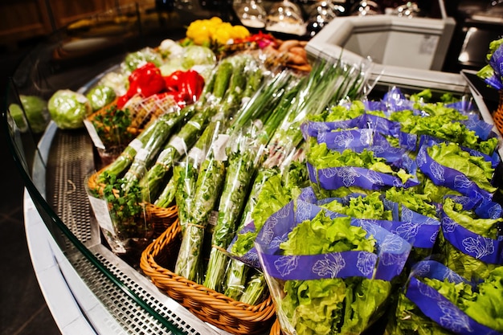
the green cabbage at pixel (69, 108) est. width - 13 cm
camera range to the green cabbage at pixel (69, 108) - 134 cm
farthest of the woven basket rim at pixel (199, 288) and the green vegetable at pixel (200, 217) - the green vegetable
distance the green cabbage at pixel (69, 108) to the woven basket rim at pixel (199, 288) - 84 cm
